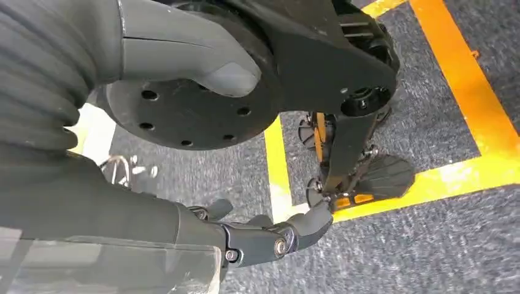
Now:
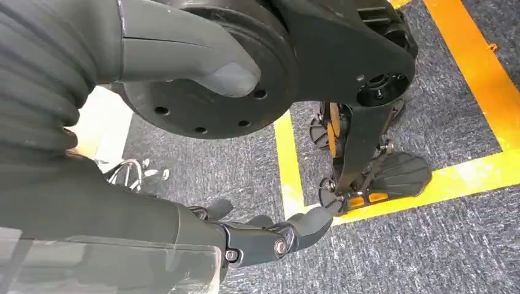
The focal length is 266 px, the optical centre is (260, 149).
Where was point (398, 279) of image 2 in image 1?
[381, 278]
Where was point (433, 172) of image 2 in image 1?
[416, 175]
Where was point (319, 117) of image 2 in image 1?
[308, 118]
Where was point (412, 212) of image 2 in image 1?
[396, 213]
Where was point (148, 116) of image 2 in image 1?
[133, 130]
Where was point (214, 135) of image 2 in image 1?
[199, 147]
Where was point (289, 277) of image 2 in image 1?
[276, 276]
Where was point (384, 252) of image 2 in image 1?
[368, 251]
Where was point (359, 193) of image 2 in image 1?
[345, 194]
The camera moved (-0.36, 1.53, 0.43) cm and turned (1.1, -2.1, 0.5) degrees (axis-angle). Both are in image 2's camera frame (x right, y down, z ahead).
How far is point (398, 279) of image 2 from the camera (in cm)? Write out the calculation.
Same point in image 1: (381, 278)
Lens distortion: small
Without the rotation = (381, 278) rotated by (-1.1, 2.1, -0.5) degrees = (395, 286)
Disparity in y = 286 − 279 = 7 px, too small to triangulate
Estimated depth ≈ 55.2 cm
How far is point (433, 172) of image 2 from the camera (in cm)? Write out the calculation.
Same point in image 1: (416, 175)
Lens distortion: small
Without the rotation = (416, 175) rotated by (-1.1, 2.1, -0.5) degrees = (430, 179)
Disparity in y = 179 − 172 = 7 px, too small to triangulate
Estimated depth ≈ 58.2 cm
